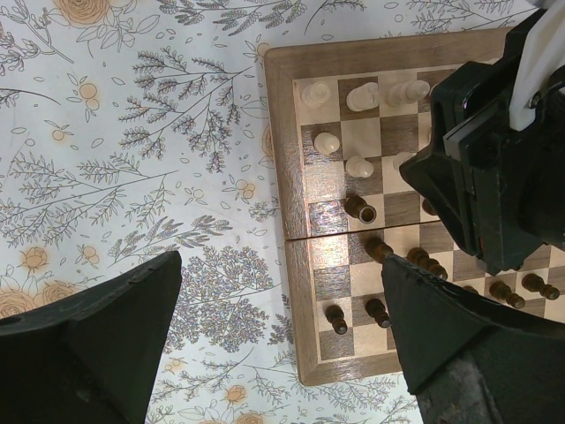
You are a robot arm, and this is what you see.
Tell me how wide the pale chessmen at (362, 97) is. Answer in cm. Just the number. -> 1.7
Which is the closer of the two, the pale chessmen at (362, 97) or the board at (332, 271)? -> pale chessmen
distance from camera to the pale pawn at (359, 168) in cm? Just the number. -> 25.4
